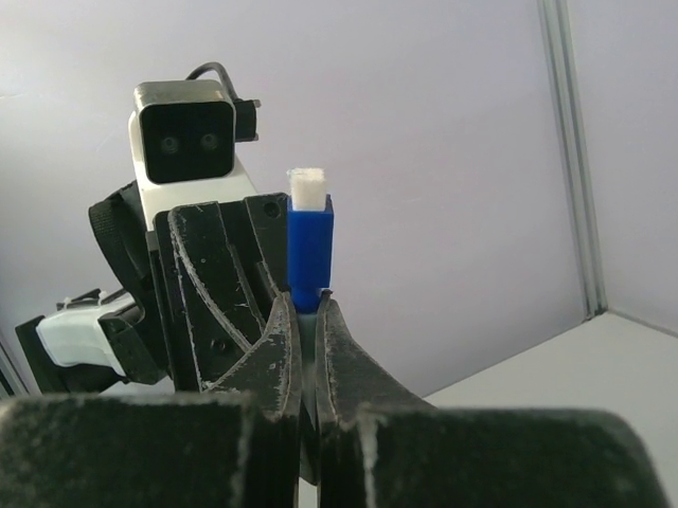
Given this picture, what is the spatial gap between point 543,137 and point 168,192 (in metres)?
0.81

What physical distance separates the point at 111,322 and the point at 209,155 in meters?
0.18

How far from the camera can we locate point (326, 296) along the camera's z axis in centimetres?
13.1

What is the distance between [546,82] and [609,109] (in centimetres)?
11.8

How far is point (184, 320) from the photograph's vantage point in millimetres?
188

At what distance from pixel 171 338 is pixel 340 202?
0.59 meters

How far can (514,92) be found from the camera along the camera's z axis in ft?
2.69

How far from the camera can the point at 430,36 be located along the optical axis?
751 millimetres

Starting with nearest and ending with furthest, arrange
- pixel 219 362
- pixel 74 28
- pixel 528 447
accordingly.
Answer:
pixel 528 447, pixel 219 362, pixel 74 28

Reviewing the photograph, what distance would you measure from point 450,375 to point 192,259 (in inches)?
31.91

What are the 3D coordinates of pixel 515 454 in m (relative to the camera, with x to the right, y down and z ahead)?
(0.012, 0.014, 0.032)

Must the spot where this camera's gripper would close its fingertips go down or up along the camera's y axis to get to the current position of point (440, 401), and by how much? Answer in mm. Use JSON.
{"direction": "down", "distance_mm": 238}

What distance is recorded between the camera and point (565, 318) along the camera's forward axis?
37.98 inches

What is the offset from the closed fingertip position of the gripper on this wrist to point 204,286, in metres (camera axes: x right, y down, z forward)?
(-0.043, -0.004, 0.028)

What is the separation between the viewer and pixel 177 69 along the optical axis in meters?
0.65

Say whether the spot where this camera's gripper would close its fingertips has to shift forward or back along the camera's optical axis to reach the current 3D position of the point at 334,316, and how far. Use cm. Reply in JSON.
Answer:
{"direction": "back", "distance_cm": 2.7}

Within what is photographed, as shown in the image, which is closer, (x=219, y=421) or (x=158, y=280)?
(x=219, y=421)

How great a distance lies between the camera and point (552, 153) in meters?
0.87

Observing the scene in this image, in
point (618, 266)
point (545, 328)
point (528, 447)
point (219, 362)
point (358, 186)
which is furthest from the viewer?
point (545, 328)

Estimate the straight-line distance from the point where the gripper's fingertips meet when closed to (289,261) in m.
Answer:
0.03

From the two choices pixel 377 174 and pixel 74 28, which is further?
pixel 377 174

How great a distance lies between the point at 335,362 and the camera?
91 millimetres

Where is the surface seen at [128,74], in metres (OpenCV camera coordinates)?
(-0.298, -0.254, 0.627)

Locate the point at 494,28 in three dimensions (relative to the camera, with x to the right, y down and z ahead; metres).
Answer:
(0.261, -0.382, 0.782)

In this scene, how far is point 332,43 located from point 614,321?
718 millimetres

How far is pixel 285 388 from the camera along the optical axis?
0.08 m
